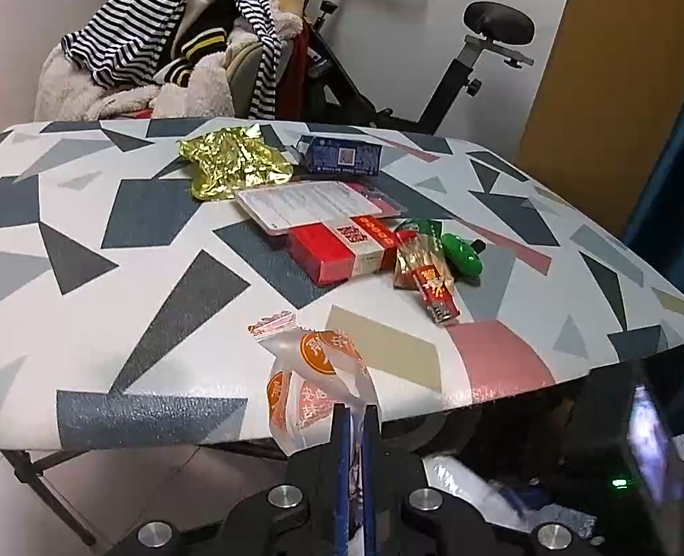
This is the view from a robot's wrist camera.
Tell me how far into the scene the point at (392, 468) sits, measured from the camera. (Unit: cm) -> That's 9.1 cm.
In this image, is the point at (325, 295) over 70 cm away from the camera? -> No.
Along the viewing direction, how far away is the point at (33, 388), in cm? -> Close to 20.0 cm.
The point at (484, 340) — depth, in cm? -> 31.5 cm or so.
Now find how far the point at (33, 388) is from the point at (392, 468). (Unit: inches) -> Around 9.1 in.
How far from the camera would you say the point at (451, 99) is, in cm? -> Maybe 111.4 cm.
